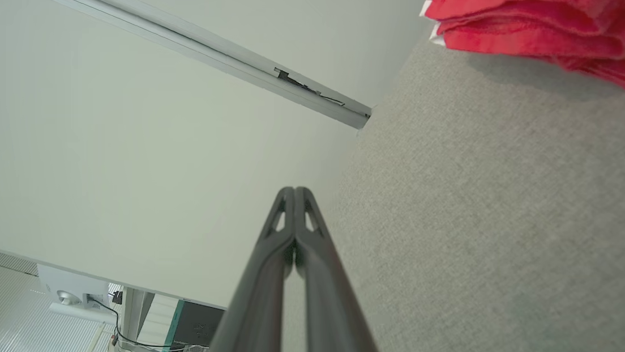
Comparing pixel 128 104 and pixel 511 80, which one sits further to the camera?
pixel 128 104

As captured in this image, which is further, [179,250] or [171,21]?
[179,250]

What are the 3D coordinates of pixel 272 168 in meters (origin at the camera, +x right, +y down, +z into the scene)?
(-0.115, -0.022, 0.791)

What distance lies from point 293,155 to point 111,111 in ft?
1.574

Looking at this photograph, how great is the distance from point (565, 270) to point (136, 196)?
966 millimetres

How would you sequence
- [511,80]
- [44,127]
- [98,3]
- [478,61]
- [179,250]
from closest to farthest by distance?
[511,80]
[478,61]
[98,3]
[44,127]
[179,250]

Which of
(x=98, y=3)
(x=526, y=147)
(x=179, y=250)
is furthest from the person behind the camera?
(x=179, y=250)

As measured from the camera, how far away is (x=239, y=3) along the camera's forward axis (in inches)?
21.93

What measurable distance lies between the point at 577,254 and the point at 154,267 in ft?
3.950

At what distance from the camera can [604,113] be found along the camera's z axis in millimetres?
137

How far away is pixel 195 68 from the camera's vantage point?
0.626 m

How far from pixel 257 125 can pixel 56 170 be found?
62.3 cm

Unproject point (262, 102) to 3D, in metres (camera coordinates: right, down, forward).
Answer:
(-0.123, -0.182, 0.680)

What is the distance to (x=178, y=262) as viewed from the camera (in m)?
1.020

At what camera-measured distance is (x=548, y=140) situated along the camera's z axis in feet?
0.519

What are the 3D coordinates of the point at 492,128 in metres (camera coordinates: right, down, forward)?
(0.123, -0.032, 0.195)

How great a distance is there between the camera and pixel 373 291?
244mm

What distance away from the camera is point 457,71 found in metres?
0.251

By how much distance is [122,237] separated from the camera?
0.928m

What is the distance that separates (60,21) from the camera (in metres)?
0.551

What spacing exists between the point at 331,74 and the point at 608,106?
559 millimetres

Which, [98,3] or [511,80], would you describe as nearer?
[511,80]

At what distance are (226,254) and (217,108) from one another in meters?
0.558
